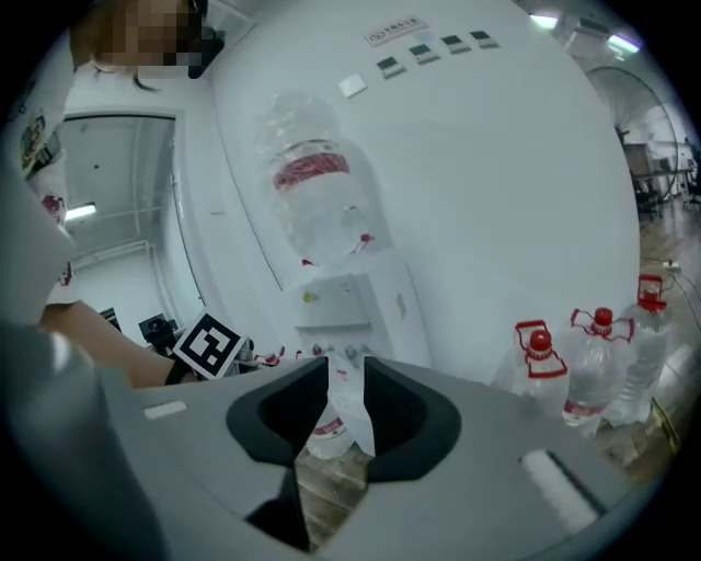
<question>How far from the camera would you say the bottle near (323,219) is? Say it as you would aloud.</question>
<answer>Thirty-six centimetres.</answer>
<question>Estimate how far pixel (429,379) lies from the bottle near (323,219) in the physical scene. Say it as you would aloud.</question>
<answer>Thirty-six centimetres.</answer>
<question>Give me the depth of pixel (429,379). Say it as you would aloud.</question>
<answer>Seven centimetres.</answer>
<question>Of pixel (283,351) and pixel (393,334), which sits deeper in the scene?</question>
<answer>Pixel (283,351).</answer>
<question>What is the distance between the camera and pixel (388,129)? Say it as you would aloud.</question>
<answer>Forty-two centimetres.</answer>
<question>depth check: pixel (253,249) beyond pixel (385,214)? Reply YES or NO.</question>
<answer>YES.</answer>
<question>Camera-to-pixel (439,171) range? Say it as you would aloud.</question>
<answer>Forty centimetres.</answer>
